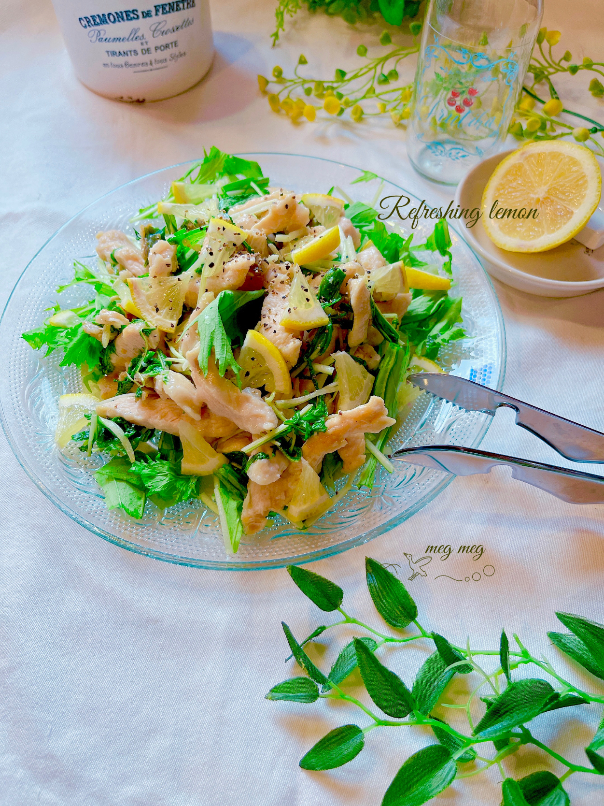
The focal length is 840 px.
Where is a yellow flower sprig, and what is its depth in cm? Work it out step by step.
Pixel: (346, 87)
Edge pixels: (269, 100), (409, 84)
Span in pixels = √((409 - 269)² + (100 - 84)²) = 141 px
Real span ≈ 9.6 cm
Distance from the camera = focal length × real span / span in pixels = 840 × 9.6 / 141 = 57.2 cm
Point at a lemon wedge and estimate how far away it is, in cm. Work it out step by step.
Pixel: (263, 365)
Edge pixels: (245, 335), (286, 396)
Span in pixels = √((286 - 245)² + (396 - 335)²) = 73 px
Real span ≈ 3.3 cm
Distance from the camera = focal length × real span / span in pixels = 840 × 3.3 / 73 = 38.0 cm
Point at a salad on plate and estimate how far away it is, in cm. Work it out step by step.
Pixel: (248, 347)
Edge pixels: (58, 427), (448, 263)
Span in pixels = √((448 - 58)² + (427 - 263)²) = 423 px
Real span ≈ 19.8 cm
Distance from the camera = focal length × real span / span in pixels = 840 × 19.8 / 423 = 39.3 cm
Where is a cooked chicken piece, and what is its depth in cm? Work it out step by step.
Pixel: (162, 414)
Edge pixels: (100, 403), (235, 429)
Span in pixels = √((235 - 100)² + (429 - 403)²) = 137 px
Real span ≈ 6.3 cm
Distance from the camera = focal length × real span / span in pixels = 840 × 6.3 / 137 = 38.6 cm
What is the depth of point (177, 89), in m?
0.561
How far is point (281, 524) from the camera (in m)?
0.369
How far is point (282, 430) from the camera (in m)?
0.368
